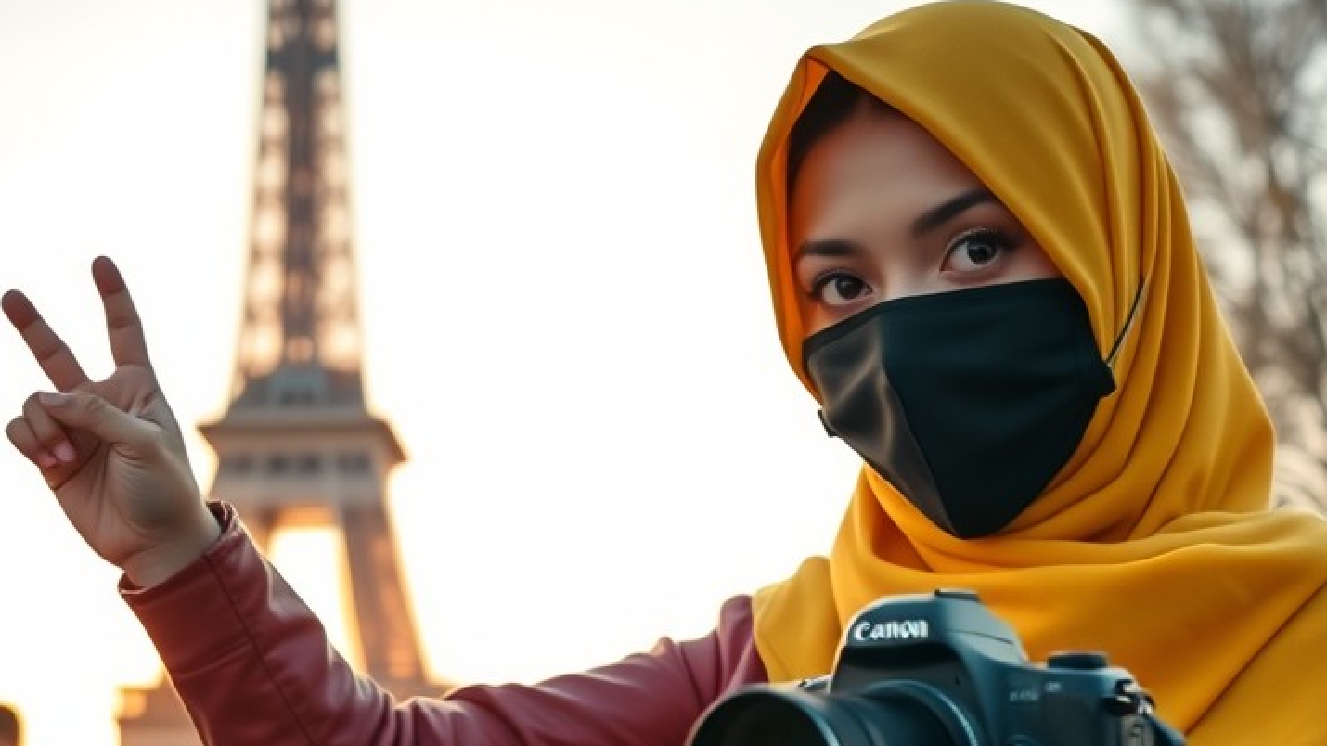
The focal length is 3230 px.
The camera sees the black face mask at a depth of 4.8 feet.
